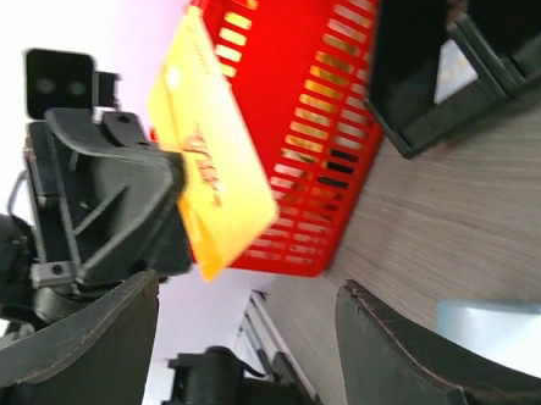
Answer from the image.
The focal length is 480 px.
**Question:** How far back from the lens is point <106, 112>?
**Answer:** 272 mm

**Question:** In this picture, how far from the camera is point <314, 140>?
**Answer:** 522 mm

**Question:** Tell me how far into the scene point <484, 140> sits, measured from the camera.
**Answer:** 388 mm

